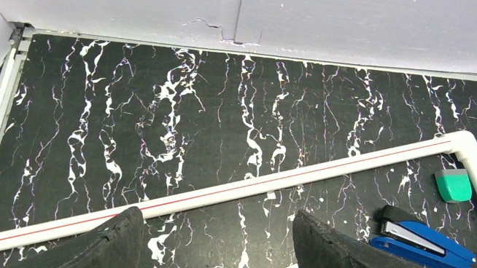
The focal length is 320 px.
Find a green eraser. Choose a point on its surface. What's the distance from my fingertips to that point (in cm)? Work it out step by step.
Where the fingertips would meet: at (216, 215), depth ≈ 14.9 cm
Green eraser: at (454, 186), depth ≈ 49.1 cm
Ahead = object depth - fingertip depth = 49.1 - 14.9 = 34.2 cm
Right of the fingertips ≈ 36.8 cm
Down from the fingertips ≈ -0.5 cm
Straight-line distance = √(ahead² + right² + down²) = √(34.2² + 36.8² + (-0.5)²) = 50.2 cm
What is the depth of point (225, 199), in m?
0.466
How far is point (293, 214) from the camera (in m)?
0.479
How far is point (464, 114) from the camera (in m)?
0.559
